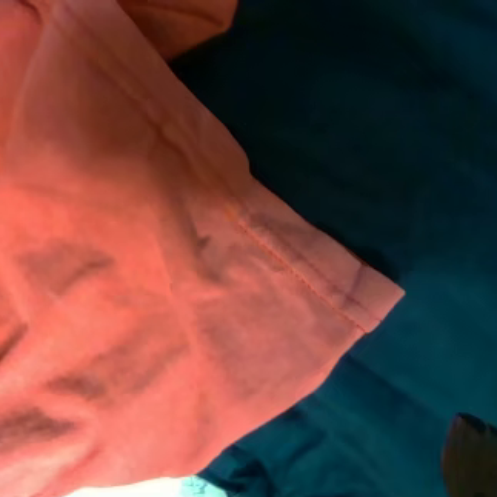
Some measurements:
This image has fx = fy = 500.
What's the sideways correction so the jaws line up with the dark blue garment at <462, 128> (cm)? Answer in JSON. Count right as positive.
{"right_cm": 10.1}
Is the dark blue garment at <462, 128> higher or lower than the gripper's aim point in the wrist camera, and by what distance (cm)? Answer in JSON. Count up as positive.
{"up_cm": 4.4}
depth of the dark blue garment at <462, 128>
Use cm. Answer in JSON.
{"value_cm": 18.7}
